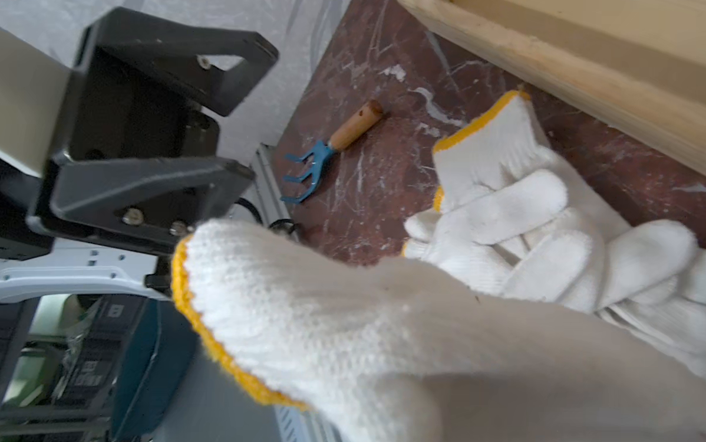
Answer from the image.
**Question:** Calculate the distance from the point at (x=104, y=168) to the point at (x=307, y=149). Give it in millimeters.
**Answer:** Approx. 427 millimeters.

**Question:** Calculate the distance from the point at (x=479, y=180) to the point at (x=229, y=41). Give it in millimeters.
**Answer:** Approx. 168 millimeters.

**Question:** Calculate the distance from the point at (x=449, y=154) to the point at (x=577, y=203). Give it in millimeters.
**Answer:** Approx. 101 millimeters.

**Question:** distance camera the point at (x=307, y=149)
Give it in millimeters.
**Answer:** Approx. 594 millimeters.

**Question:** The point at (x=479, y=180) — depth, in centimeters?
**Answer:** Approx. 26.1 centimeters.

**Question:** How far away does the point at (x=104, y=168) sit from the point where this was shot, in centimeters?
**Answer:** Approx. 17.5 centimeters.

